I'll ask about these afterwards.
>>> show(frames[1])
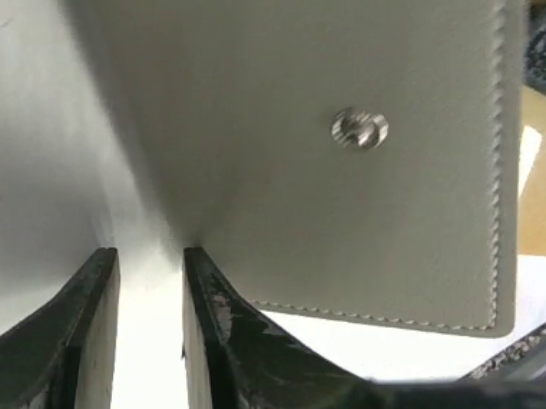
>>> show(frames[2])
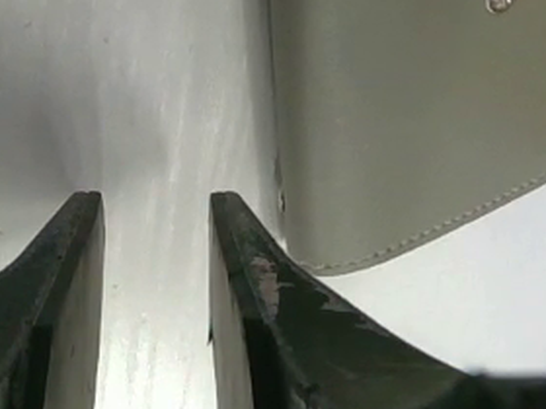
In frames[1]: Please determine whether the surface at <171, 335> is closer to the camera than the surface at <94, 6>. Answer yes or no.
No.

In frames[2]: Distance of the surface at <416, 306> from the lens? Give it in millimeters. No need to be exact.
Roughly 228 mm.

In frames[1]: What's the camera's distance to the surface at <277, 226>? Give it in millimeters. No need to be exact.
Roughly 136 mm.

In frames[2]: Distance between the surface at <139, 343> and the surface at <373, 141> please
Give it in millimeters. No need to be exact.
Roughly 63 mm.

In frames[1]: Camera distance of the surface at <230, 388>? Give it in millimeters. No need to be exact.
Roughly 73 mm.

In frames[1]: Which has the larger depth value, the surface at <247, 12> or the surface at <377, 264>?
The surface at <377, 264>.

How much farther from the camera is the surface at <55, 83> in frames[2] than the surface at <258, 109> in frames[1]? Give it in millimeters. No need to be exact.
20 mm.

